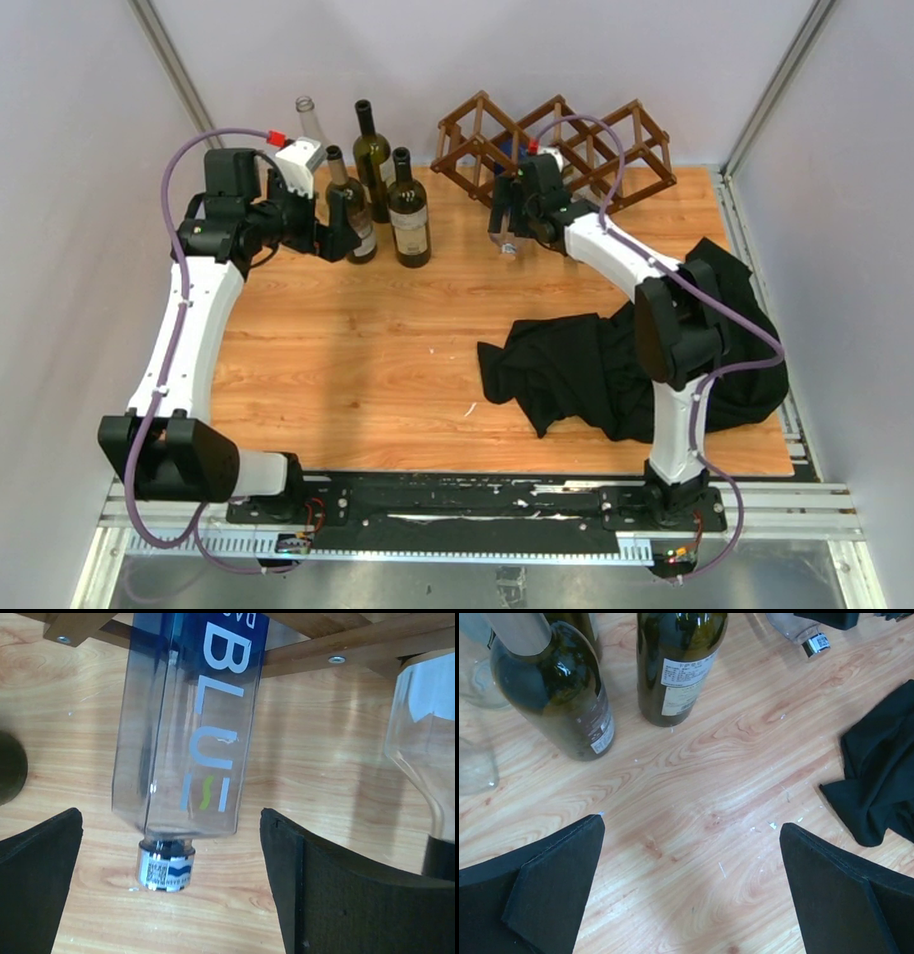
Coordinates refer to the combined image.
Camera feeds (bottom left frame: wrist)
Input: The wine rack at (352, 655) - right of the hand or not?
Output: yep
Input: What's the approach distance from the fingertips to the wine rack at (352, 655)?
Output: ~2.2 in
